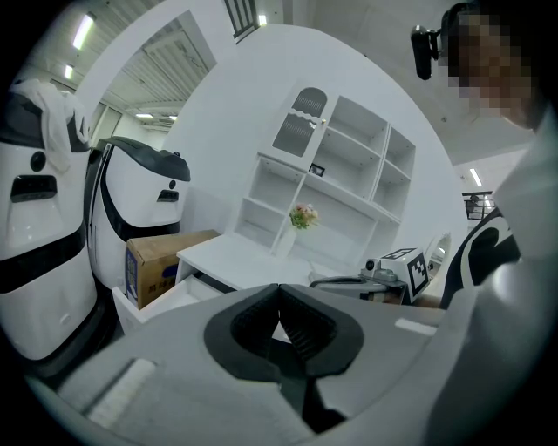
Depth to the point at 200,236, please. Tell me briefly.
757 millimeters, roughly.
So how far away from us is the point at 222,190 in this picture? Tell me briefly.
The camera is 1005 millimeters from the point at 222,190.
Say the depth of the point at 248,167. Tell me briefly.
982 millimeters.
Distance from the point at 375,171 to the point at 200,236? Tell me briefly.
Roughly 1191 millimeters in a straight line.
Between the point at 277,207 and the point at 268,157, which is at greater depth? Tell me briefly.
The point at 277,207.
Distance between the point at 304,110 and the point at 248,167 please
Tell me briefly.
Best guess: 574 millimeters.
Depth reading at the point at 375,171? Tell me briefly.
707 millimeters, roughly.
